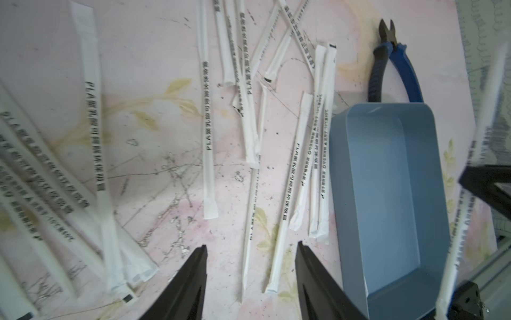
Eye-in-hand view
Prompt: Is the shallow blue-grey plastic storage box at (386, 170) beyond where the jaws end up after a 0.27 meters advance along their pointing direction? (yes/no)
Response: No.

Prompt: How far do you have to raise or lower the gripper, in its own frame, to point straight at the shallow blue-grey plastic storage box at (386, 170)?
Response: 0.059 meters down.

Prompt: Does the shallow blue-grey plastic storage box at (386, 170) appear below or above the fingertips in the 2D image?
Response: Above.

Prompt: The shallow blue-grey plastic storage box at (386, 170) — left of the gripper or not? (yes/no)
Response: No.

